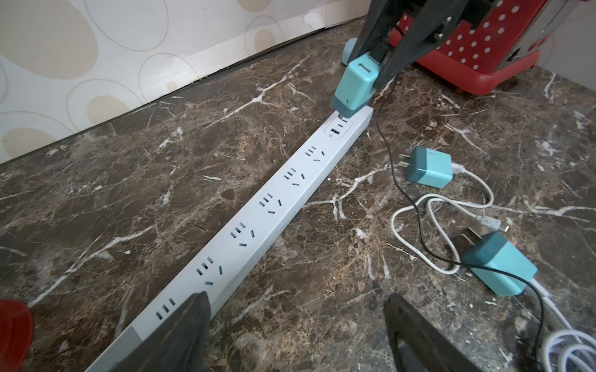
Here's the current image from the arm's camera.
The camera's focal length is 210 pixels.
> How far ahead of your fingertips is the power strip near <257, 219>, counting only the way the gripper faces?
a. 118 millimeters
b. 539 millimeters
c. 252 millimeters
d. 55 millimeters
a.
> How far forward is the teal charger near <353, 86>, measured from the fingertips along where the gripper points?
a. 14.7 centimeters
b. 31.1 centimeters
a.
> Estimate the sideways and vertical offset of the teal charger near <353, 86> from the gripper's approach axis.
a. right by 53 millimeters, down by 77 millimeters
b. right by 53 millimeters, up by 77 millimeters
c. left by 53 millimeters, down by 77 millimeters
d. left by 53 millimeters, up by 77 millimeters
b.
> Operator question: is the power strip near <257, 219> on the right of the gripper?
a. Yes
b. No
b.
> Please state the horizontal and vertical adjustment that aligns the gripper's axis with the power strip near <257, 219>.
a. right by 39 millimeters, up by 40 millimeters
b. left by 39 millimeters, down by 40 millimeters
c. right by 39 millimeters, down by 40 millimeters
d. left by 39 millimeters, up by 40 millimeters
b.
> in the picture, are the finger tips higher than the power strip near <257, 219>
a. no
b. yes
a.
